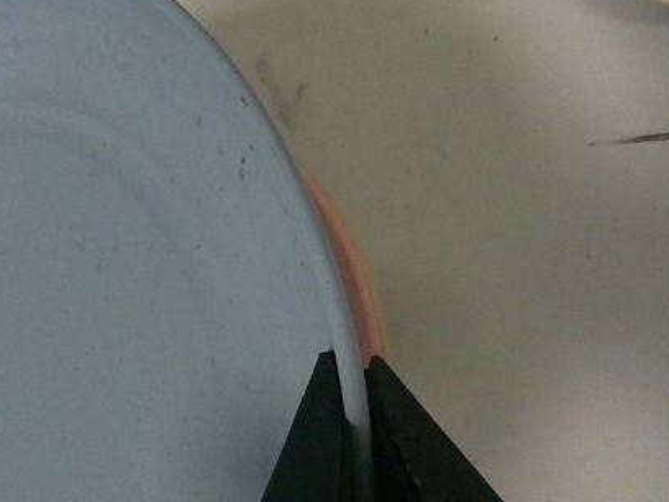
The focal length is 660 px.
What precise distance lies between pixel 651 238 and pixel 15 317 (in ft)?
0.58

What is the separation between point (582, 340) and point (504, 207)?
4.9 centimetres

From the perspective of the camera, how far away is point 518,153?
225 millimetres

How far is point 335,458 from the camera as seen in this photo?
77 mm

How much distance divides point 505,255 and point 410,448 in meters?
0.15

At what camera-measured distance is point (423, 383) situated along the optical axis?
218 mm

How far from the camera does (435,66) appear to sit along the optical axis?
24.6 centimetres

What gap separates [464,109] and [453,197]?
34mm

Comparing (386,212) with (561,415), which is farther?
(386,212)

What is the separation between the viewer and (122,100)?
0.430ft

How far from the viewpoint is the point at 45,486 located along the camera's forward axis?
0.13m

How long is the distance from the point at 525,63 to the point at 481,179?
0.04m

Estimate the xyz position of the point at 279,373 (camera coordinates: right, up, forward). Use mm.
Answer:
(-10, -21, 114)

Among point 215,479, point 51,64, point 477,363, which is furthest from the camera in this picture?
point 477,363

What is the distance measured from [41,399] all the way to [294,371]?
0.06 metres

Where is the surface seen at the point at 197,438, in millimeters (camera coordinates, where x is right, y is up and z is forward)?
(-26, -35, 121)

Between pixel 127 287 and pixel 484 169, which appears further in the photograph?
pixel 484 169

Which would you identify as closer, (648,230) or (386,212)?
(648,230)

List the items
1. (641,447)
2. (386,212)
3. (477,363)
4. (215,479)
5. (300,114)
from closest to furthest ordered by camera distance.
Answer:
(215,479)
(641,447)
(477,363)
(386,212)
(300,114)

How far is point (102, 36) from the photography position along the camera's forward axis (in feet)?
0.42

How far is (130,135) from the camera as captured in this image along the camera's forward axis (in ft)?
0.43

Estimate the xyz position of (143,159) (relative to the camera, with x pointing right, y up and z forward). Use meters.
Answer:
(-0.039, 0.019, 0.130)

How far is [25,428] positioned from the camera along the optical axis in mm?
136
